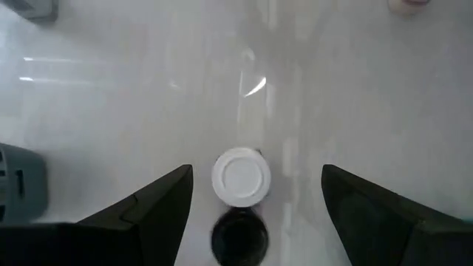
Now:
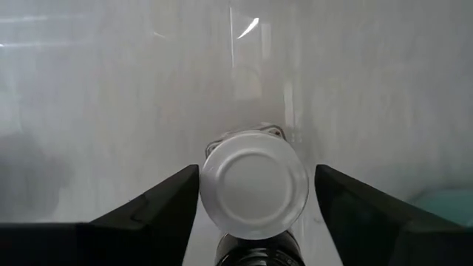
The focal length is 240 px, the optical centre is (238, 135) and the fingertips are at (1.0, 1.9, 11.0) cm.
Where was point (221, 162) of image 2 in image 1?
[223, 162]
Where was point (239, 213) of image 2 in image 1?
[232, 189]
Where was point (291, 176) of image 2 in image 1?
[262, 172]
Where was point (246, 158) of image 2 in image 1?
[237, 161]
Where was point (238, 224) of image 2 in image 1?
[231, 195]
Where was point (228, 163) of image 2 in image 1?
[227, 163]
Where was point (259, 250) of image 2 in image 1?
[242, 215]
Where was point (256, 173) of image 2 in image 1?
[242, 169]
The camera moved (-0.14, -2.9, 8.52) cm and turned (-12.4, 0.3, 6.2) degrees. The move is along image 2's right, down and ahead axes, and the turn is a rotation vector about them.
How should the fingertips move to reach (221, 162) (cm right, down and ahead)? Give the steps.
In image 1: (223, 162)
Lens distortion: small
Corrected for the turn = (223, 162) rotated by (12.4, -0.3, -6.2) degrees = (222, 111)
Parallax in y = 111 - 162 = -51 px
Pixels from centre = 111 - 135 = -24 px
Depth = (focal length * move down - pixels from centre * move ahead) / parallax = (240 * (-2.9) - (-24) * 8.52) / (-51) = (-696 - (-204.48)) / (-51) = -491.52 / (-51) = 9.6 cm
Right of the camera = (x - centre x) * depth / focal length = (221 - 238) * 9.6 / 240 = -0.7 cm
Down from the camera = (y - centre y) * depth / focal length = (162 - 135) * 9.6 / 240 = 1.1 cm
From the fingertips = (right, down, depth) - fingertips = (-0.7, 1.1, 9.6) - (1.0, 1.9, 11.0) = (-1.7, -0.8, -1.4) cm
Between the fingers? maybe
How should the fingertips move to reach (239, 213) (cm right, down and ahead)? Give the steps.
In image 1: (232, 189)
Lens distortion: small
Corrected for the turn = (232, 189) rotated by (12.4, -0.3, -6.2) degrees = (234, 137)
Parallax in y = 137 - 213 = -76 px
Pixels from centre = 137 - 135 = 2 px
Depth = (focal length * move down - pixels from centre * move ahead) / parallax = (240 * (-2.9) - 2 * 8.52) / (-76) = (-696 - 17.04) / (-76) = -713.04 / (-76) = 9.4 cm
Right of the camera = (x - centre x) * depth / focal length = (239 - 238) * 9.4 / 240 = 0.0 cm
Down from the camera = (y - centre y) * depth / focal length = (213 - 135) * 9.4 / 240 = 3.1 cm
From the fingertips = (right, down, depth) - fingertips = (0.0, 3.1, 9.4) - (1.0, 1.9, 11.0) = (-1.0, 1.2, -1.6) cm
Between the fingers? yes
